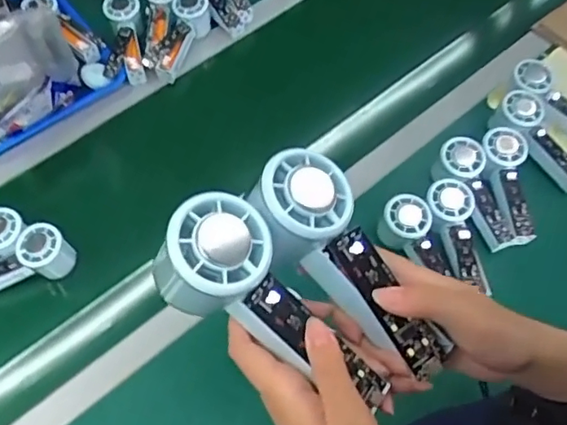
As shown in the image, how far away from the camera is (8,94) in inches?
29.94

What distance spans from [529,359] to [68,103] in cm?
68.9

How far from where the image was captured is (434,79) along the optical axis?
5.194 ft

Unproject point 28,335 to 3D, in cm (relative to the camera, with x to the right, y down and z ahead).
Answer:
(-48.1, 23.1, 101.5)

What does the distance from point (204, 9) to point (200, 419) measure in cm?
61.5

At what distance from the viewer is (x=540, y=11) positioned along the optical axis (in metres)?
2.36

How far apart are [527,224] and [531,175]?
0.07m

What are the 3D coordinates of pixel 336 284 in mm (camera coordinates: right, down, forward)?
(32, 44, 338)

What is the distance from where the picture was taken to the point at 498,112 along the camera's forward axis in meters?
0.81

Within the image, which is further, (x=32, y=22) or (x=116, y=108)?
(x=116, y=108)

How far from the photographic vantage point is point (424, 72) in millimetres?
1536

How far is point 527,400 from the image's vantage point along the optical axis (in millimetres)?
388

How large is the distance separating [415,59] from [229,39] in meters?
1.14

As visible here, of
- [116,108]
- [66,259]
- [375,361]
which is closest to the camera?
[375,361]

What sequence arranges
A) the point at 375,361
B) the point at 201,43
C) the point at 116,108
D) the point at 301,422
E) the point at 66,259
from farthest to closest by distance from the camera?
the point at 201,43
the point at 116,108
the point at 66,259
the point at 375,361
the point at 301,422

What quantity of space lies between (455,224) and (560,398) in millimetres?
359

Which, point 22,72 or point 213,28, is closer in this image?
point 22,72

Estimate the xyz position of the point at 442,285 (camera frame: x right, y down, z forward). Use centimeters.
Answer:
(9.3, 4.3, 33.0)

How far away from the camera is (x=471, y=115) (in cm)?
86.1

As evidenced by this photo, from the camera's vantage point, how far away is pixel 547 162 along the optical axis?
78.1 cm

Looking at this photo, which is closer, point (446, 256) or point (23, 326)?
point (446, 256)

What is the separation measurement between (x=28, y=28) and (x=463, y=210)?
0.64 metres

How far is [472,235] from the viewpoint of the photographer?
0.71 meters
